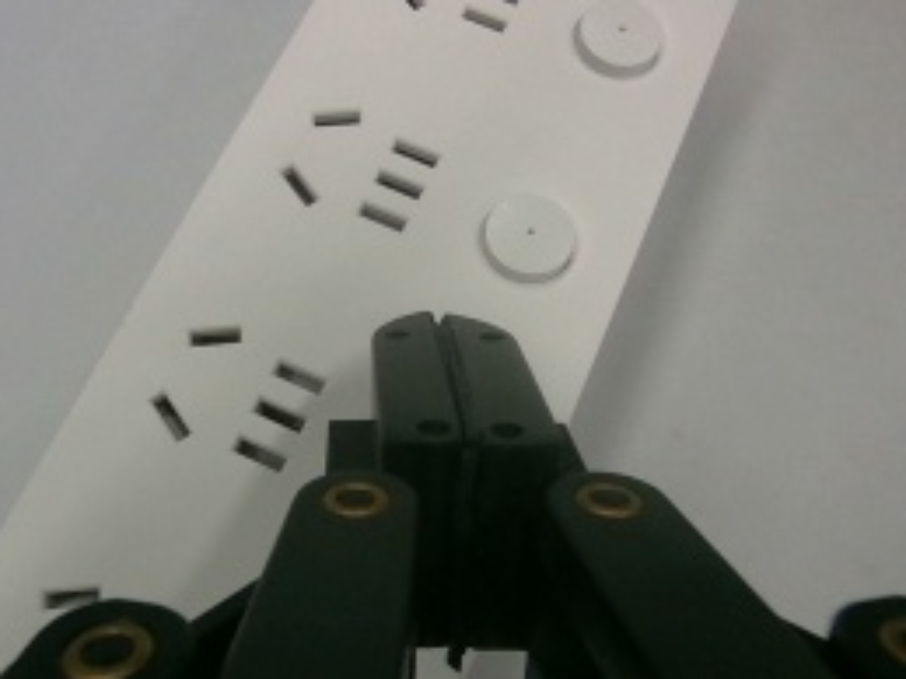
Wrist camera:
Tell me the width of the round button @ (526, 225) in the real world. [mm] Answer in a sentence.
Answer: Side to side, the width of the round button @ (526, 225) is about 14 millimeters.
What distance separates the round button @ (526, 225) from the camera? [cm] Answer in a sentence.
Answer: In this image, the depth of the round button @ (526, 225) is roughly 12.0 centimeters.
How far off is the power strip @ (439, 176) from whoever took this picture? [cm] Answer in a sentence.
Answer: Relative to the camera, the power strip @ (439, 176) sits at a depth of 12.4 centimeters.
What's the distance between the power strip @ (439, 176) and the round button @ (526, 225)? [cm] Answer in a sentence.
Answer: The actual distance between the power strip @ (439, 176) and the round button @ (526, 225) is close to 1.7 centimeters.
